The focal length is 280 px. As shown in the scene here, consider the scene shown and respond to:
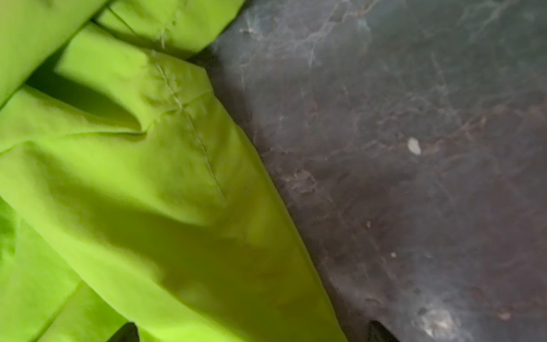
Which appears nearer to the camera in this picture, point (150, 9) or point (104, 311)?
point (150, 9)

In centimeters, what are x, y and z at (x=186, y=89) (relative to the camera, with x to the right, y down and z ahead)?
(-3.4, -2.9, 10.6)

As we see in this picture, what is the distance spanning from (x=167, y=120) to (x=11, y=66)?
0.057 m

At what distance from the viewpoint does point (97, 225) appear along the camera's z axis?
9.9 cm

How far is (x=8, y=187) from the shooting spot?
0.098m

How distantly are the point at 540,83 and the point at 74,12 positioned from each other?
0.163 m

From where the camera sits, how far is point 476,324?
4.29 inches

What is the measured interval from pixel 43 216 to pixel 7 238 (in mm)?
70

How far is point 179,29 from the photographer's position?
10.7 centimetres

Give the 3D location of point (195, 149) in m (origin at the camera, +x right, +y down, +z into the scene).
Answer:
(-0.031, -0.008, 0.107)

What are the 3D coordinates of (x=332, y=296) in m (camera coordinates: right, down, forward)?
(0.024, 0.050, 0.118)

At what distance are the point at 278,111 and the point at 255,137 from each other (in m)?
0.014

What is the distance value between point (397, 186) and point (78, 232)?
123 mm

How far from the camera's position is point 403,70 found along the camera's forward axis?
113mm

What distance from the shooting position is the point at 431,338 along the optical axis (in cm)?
11.1

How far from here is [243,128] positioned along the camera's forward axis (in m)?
0.124

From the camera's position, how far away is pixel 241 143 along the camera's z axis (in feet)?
0.382

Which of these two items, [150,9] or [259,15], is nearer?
[150,9]

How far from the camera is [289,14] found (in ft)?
0.393

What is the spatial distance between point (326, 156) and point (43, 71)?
0.118m
